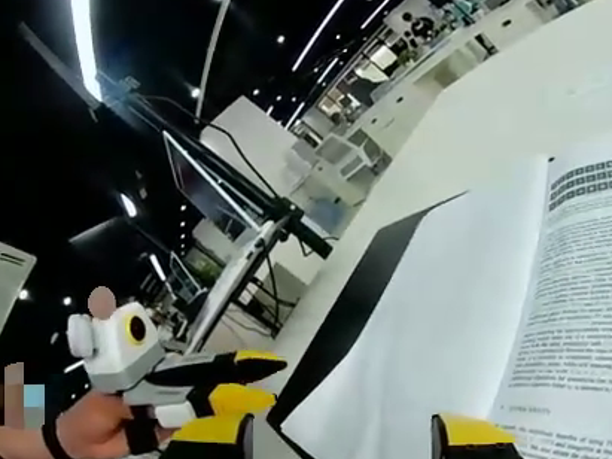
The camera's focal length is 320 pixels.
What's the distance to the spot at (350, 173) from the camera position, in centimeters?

339.8 cm.

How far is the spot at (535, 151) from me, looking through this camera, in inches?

10.0 in.

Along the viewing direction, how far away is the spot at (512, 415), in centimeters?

10.4 cm.

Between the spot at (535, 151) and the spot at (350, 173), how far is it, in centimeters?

319.8 cm.

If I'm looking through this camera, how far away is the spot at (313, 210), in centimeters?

414.8 cm.

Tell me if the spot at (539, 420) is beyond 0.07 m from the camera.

Yep.

